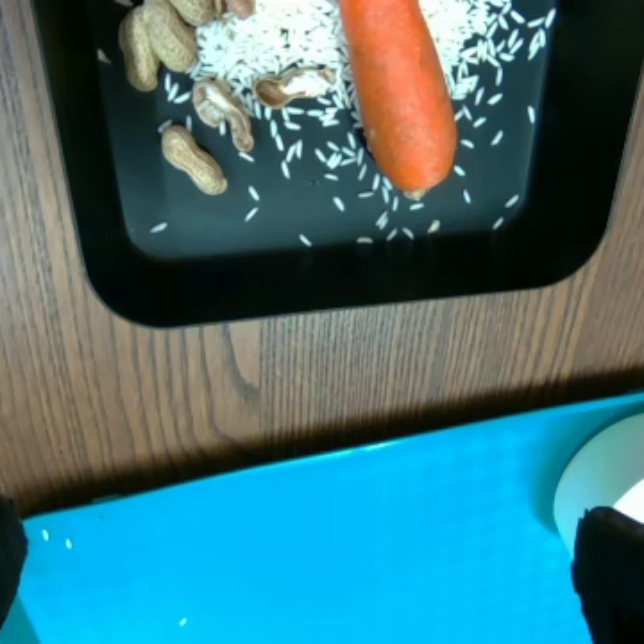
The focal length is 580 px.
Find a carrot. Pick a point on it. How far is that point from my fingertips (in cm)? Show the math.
Where the fingertips would meet: at (295, 530), depth ≈ 9.5 cm
Carrot: at (399, 79), depth ≈ 18.7 cm
Forward = object depth − fingertip depth = 18.7 − 9.5 = 9.2 cm
Right of the fingertips ≈ 3.3 cm
Down from the fingertips ≈ -11.3 cm
Straight-line distance = √(forward² + right² + down²) = √(9.2² + 3.3² + (-11.3)²) = 14.9 cm
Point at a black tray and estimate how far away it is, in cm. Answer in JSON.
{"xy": [224, 269], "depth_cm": 22.9}
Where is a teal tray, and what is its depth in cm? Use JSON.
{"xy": [383, 542], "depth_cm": 32.3}
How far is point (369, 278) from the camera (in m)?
0.226
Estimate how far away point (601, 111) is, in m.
0.205
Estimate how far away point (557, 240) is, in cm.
23.0
